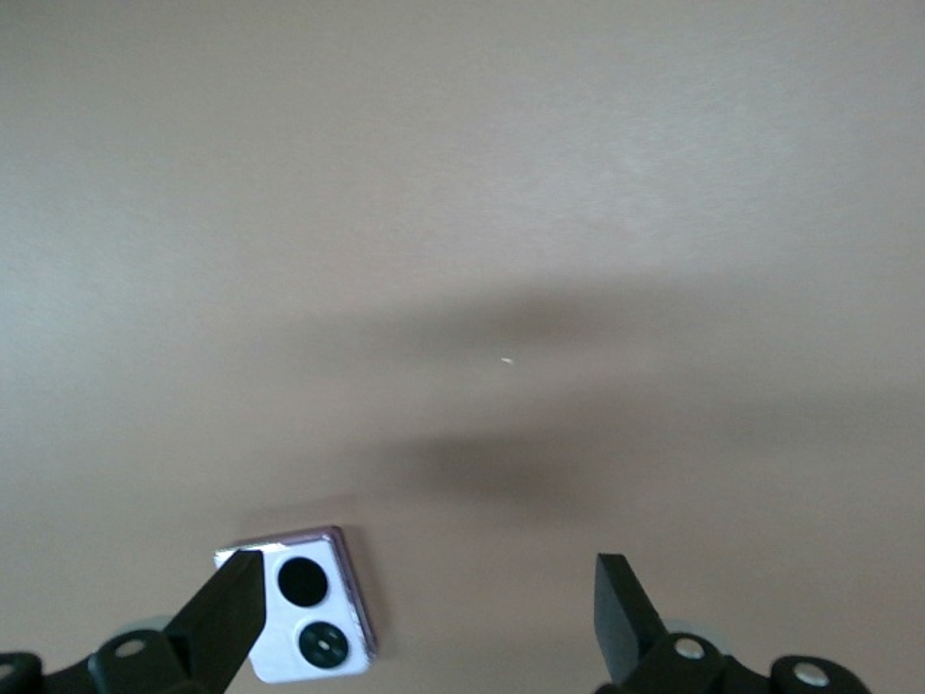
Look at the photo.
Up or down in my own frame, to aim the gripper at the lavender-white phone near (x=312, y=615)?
For pointing at the lavender-white phone near (x=312, y=615), the required vertical shift in gripper coordinates is down.

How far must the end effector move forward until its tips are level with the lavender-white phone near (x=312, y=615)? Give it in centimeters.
About 14.0 cm, forward only.

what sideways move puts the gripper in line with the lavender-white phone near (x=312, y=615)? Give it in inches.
Roughly 3.0 in to the left for the lavender-white phone near (x=312, y=615).

